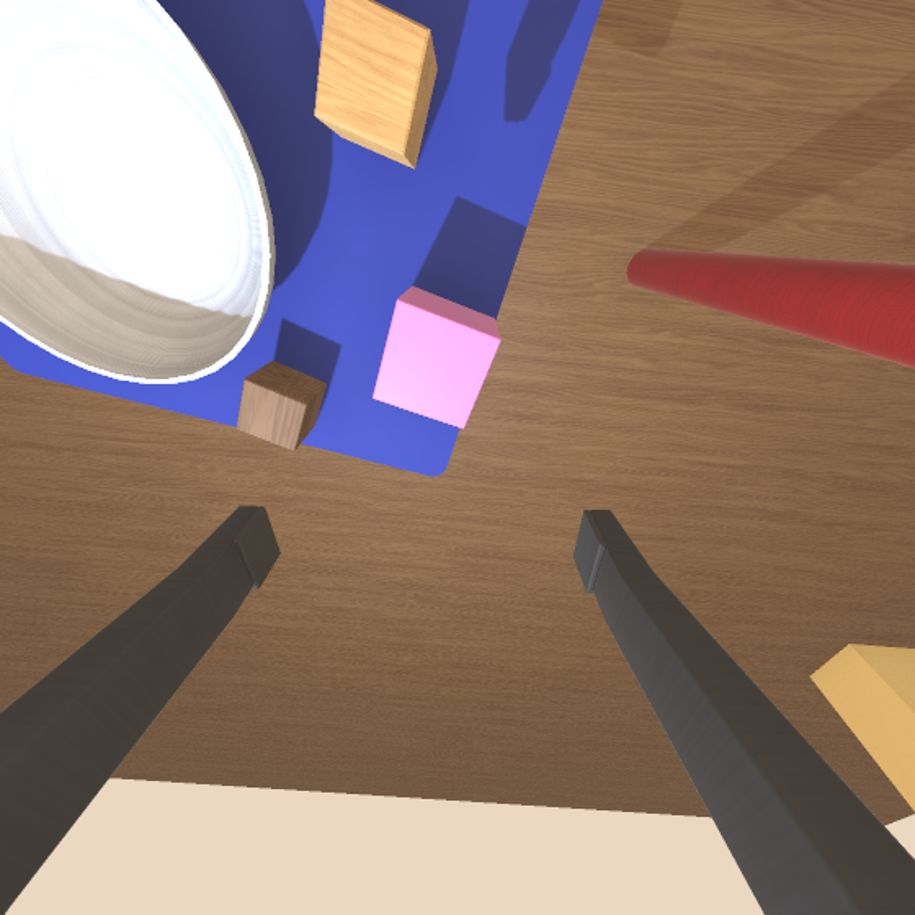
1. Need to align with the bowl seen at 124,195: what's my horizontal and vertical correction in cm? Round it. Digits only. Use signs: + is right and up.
(-17, +10)
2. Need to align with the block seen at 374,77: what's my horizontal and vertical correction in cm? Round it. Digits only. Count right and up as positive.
(-2, +13)
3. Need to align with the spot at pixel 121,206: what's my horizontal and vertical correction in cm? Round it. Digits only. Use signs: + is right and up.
(-17, +9)
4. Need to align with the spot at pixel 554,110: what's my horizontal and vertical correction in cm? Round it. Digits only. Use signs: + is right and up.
(+5, +13)
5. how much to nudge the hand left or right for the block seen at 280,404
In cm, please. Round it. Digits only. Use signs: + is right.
-10
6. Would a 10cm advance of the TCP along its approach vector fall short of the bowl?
yep
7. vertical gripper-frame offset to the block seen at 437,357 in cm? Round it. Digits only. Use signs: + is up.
+3
